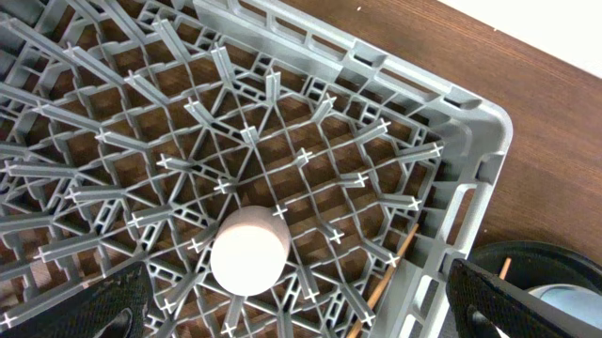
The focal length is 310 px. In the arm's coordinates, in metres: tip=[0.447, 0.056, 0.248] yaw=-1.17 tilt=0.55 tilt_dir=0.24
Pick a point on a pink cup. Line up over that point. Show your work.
Pink cup: pixel (250, 249)
Spot straight below the gripper: (281, 223)
Error right in the picture ≈ -0.024 m
Error up in the picture ≈ -0.017 m
Picture right, in the arm's axes = (cos(yaw), sin(yaw)) = (cos(-1.17), sin(-1.17)) = (0.390, -0.921)
Picture up, in the arm's axes = (-sin(yaw), cos(yaw)) = (0.921, 0.390)
Move = error right × picture right + error up × picture up = -0.024 × (0.390, -0.921) + (-0.017) × (0.921, 0.390) = (-0.025, 0.015) m
Target = tip + move = (0.447, 0.056) + (-0.025, 0.015) = (0.422, 0.071) m
Length of the move = √((-0.025)² + 0.015²) = 0.029 m
Lined up before moving (within 0.02 m)? 0.029 ≥ 0.02, so no
